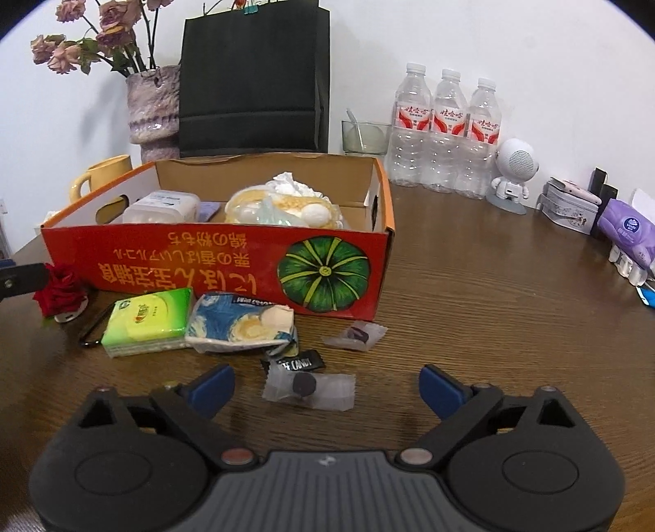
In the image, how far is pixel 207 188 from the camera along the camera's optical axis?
0.396 m

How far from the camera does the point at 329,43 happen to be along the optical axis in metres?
0.398

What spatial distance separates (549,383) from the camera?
170mm

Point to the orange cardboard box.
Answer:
(205,262)

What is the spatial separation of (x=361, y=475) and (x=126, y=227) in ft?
0.725

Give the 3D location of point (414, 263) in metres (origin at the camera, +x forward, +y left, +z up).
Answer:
(0.288, -0.083, 0.030)

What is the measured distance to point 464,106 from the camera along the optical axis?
407mm

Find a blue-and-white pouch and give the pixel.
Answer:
(242,323)

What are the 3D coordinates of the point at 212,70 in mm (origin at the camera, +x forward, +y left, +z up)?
(377, 194, 372)

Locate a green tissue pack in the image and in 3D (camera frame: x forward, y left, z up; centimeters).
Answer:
(150, 323), at (17.6, 11.8, -1.9)

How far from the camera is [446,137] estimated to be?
1.437 ft

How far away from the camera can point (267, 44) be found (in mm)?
343

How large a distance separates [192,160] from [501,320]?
42.6 centimetres

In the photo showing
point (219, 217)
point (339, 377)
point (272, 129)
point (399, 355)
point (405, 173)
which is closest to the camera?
point (339, 377)

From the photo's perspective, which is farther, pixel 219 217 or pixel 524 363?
pixel 219 217

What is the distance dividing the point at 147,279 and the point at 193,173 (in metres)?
0.240

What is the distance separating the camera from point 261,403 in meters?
0.160

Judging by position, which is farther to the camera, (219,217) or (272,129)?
(272,129)

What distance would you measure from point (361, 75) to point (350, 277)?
463 millimetres

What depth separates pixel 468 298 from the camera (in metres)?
0.246
